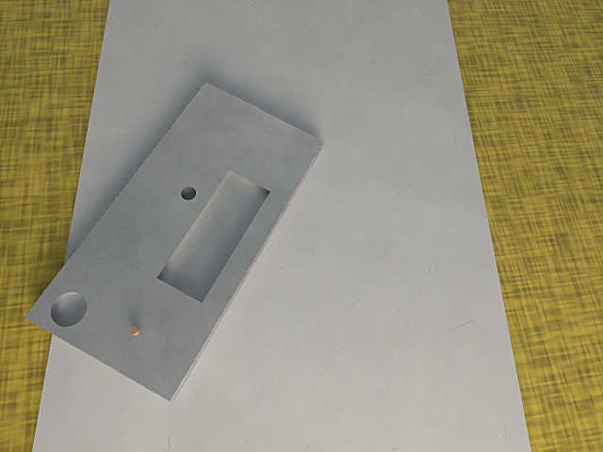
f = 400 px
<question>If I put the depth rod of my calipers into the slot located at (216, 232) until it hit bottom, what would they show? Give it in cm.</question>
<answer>~0.8 cm</answer>
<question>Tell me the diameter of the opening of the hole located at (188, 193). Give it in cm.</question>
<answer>~1.0 cm</answer>
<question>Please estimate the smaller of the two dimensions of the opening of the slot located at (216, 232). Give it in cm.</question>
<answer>~3.2 cm</answer>
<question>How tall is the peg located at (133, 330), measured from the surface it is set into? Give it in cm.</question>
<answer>~0.6 cm</answer>
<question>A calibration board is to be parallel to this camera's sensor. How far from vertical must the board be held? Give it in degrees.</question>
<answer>~70 degrees</answer>
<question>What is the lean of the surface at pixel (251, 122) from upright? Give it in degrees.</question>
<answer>~90 degrees</answer>
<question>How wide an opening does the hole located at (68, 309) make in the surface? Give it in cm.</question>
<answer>~2.0 cm</answer>
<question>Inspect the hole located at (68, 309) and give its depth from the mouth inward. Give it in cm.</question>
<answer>~0.7 cm</answer>
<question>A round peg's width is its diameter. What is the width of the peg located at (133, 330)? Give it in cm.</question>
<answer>~0.4 cm</answer>
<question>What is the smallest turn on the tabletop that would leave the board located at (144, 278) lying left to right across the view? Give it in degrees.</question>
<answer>~62 degrees</answer>
